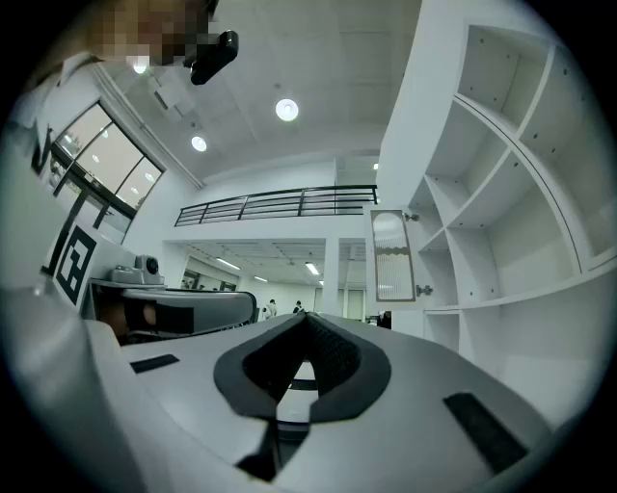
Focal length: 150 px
Is the door seen at [391, 255] less than 5 feet away from where the picture was taken? Format: JSON -> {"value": true}
What's the 3D distance the surface at [267, 292] to the door seen at [391, 255] (feet)? Format: JSON -> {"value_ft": 21}
For the log: distance between the surface at [188, 237] and the surface at [218, 124] (feet)? Format: JSON -> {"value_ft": 10}
Could you check which is nearer to the camera, the surface at [328, 269] or the surface at [258, 246]? Format: JSON -> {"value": "surface at [328, 269]"}
